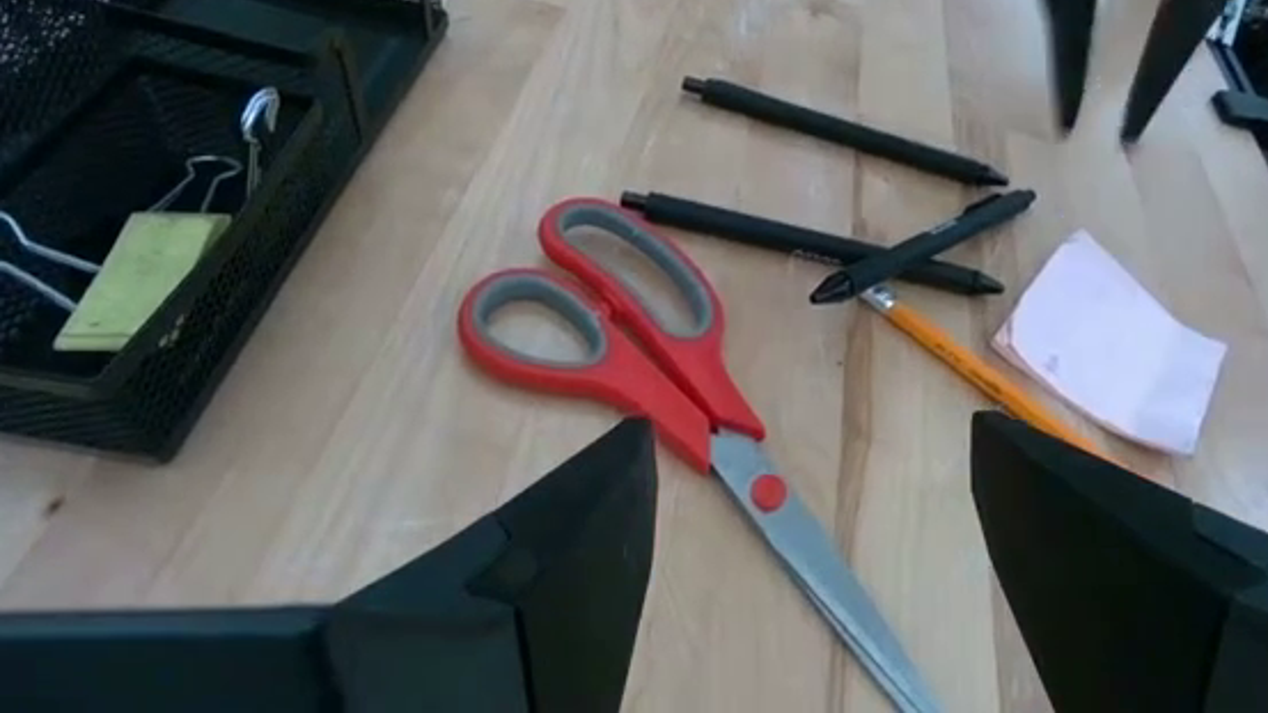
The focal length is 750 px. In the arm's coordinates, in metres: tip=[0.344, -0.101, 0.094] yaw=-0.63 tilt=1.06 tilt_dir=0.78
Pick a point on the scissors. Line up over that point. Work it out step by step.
Scissors: at (670, 384)
Where the gripper would land: (674, 629)
Error right in the picture ≈ -0.007 m
Error up in the picture ≈ 0.065 m
Picture right, in the arm's axes = (cos(yaw), sin(yaw)) = (cos(-0.63), sin(-0.63)) = (0.808, -0.589)
Picture up, in the arm's axes = (-sin(yaw), cos(yaw)) = (0.589, 0.808)
Move = error right × picture right + error up × picture up = -0.007 × (0.808, -0.589) + 0.065 × (0.589, 0.808) = (0.033, 0.057) m
New position = tip + move = (0.344, -0.101) + (0.033, 0.057) = (0.377, -0.044) m
Distance to move = √(0.033² + 0.057²) = 0.066 m
Lined up already (within 0.02 m)? 0.066 ≥ 0.02, so no
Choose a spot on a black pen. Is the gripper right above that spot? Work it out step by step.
Black pen: at (1000, 207)
Where the gripper would land: (674, 629)
Error right in the picture ≈ 0.121 m
Error up in the picture ≈ 0.167 m
Picture right, in the arm's axes = (cos(yaw), sin(yaw)) = (cos(-0.63), sin(-0.63)) = (0.808, -0.589)
Picture up, in the arm's axes = (-sin(yaw), cos(yaw)) = (0.589, 0.808)
Move = error right × picture right + error up × picture up = 0.121 × (0.808, -0.589) + 0.167 × (0.589, 0.808) = (0.196, 0.064) m
New position = tip + move = (0.344, -0.101) + (0.196, 0.064) = (0.540, -0.037) m
Distance to move = √(0.196² + 0.064²) = 0.206 m
Lined up (within 0.02 m)? 0.206 ≥ 0.02, so no
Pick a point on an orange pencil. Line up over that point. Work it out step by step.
Orange pencil: at (879, 296)
Where the gripper would land: (674, 629)
Error right in the picture ≈ 0.064 m
Error up in the picture ≈ 0.113 m
Picture right, in the arm's axes = (cos(yaw), sin(yaw)) = (cos(-0.63), sin(-0.63)) = (0.808, -0.589)
Picture up, in the arm's axes = (-sin(yaw), cos(yaw)) = (0.589, 0.808)
Move = error right × picture right + error up × picture up = 0.064 × (0.808, -0.589) + 0.113 × (0.589, 0.808) = (0.118, 0.054) m
New position = tip + move = (0.344, -0.101) + (0.118, 0.054) = (0.462, -0.047) m
Distance to move = √(0.118² + 0.054²) = 0.130 m
Lined up already (within 0.02 m)? 0.130 ≥ 0.02, so no
